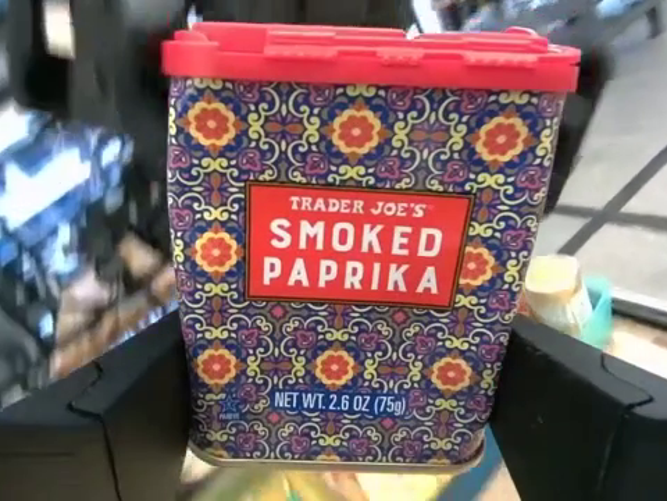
Along the camera's viewing axis, the red lid at pixel column 366, row 56 is 6.3 centimetres out.
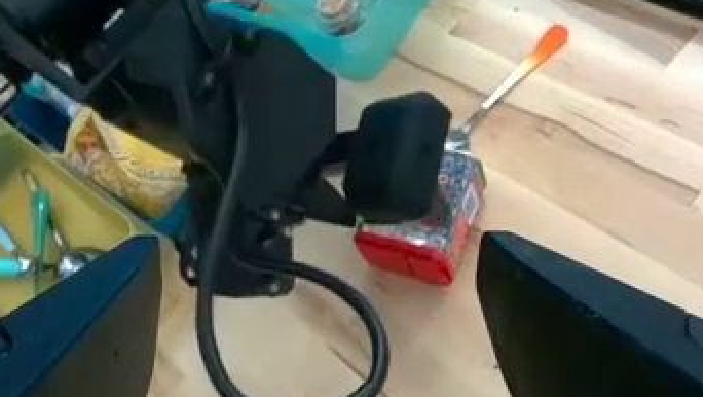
Along the camera's viewing axis, the orange-tipped stick at pixel column 549, row 46 is 54.4 centimetres out.
